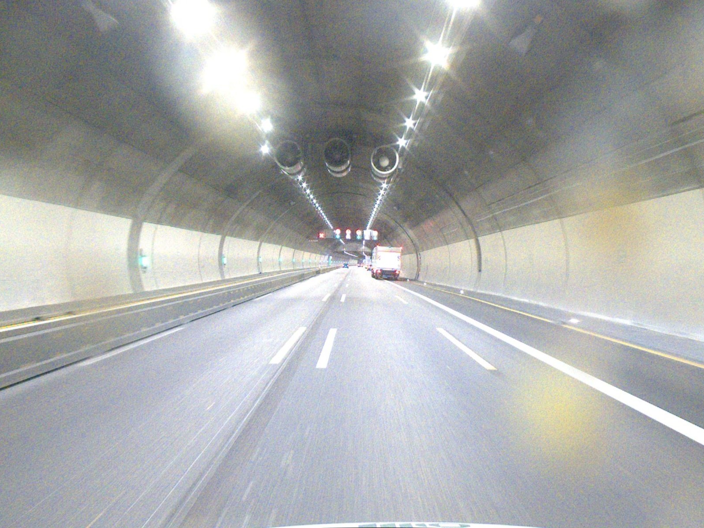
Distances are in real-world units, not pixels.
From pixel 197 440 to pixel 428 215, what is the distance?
1980 inches

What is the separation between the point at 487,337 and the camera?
14.9 meters

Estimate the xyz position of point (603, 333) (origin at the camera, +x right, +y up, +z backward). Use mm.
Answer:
(5665, -1482, -15809)

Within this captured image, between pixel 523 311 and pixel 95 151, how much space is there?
14.6 metres

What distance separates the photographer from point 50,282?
73.6 ft

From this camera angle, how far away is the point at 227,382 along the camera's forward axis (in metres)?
9.10

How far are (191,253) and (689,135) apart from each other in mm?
32338

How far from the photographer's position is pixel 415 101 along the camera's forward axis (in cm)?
2717

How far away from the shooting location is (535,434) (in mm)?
6314

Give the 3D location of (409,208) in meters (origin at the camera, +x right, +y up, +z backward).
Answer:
(4.96, 4.53, -60.85)

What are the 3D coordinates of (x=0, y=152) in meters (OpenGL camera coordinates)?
(-8.75, 2.66, -18.02)

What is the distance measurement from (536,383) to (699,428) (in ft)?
8.58

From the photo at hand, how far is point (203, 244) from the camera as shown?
1774 inches

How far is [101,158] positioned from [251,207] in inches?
1172

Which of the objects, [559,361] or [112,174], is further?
[112,174]

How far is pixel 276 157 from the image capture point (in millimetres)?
37031

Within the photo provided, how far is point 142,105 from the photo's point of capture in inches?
899

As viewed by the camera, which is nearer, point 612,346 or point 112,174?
point 612,346

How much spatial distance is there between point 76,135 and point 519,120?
13.2m

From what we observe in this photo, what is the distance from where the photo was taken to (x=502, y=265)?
34913mm

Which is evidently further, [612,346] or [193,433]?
[612,346]

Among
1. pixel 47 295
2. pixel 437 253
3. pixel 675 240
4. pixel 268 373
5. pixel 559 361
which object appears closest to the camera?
pixel 268 373

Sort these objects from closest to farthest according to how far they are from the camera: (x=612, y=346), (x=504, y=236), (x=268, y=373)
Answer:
(x=268, y=373)
(x=612, y=346)
(x=504, y=236)
